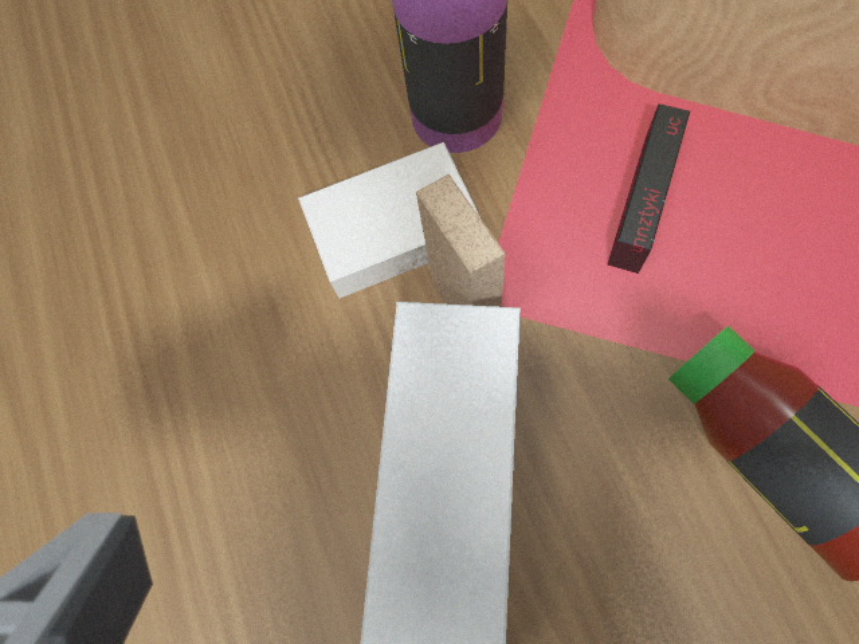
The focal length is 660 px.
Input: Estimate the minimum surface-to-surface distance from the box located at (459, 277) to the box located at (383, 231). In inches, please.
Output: 0.3 inches
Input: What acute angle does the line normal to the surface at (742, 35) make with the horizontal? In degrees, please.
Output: 0 degrees
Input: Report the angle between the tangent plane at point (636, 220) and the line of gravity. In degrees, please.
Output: 90 degrees
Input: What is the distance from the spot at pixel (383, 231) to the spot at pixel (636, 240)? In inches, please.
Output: 4.1 inches
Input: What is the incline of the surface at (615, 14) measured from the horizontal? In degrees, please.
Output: 90 degrees
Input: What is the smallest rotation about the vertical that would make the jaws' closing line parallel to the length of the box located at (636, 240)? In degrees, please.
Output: 71 degrees
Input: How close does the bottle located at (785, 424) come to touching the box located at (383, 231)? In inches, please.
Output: 3.9 inches
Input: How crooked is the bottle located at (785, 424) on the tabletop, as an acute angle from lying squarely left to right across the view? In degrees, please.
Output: 51 degrees
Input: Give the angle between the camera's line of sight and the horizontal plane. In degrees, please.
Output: 70 degrees
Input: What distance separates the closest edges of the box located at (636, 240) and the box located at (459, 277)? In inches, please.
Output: 2.2 inches
